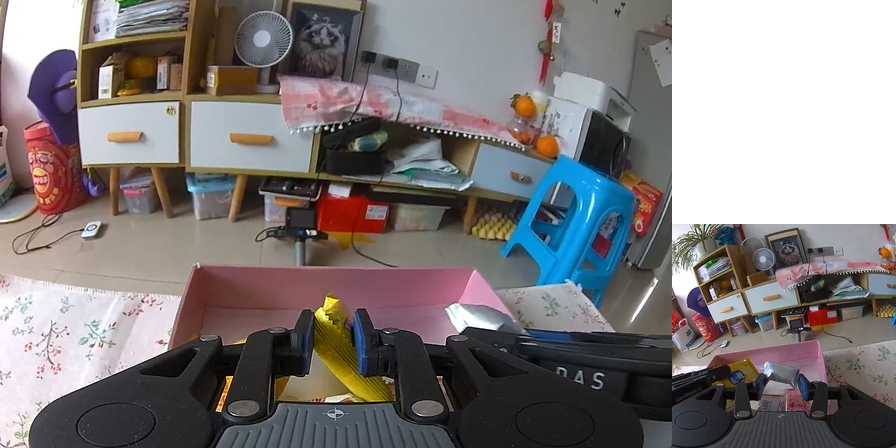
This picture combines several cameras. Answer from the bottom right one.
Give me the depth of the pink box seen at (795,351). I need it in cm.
Around 25.4 cm
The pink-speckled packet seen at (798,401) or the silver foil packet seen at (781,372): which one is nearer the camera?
The silver foil packet
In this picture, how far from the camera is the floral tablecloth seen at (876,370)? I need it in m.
Around 0.190 m
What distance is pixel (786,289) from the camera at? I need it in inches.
Around 33.4 in
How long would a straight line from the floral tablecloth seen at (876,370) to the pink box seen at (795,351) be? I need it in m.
Around 0.169 m
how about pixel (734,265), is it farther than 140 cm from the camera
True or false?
False
